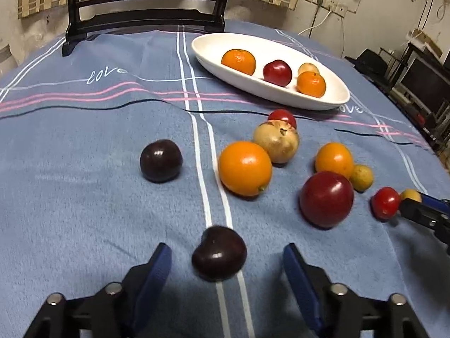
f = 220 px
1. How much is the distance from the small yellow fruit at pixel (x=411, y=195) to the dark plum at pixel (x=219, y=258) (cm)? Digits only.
20
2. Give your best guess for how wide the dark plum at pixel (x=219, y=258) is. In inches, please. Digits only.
1
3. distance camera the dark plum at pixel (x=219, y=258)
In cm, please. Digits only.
11
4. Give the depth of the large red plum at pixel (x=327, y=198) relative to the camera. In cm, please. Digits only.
14
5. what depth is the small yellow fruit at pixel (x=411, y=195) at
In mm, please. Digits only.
158
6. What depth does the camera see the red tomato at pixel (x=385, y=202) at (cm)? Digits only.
16
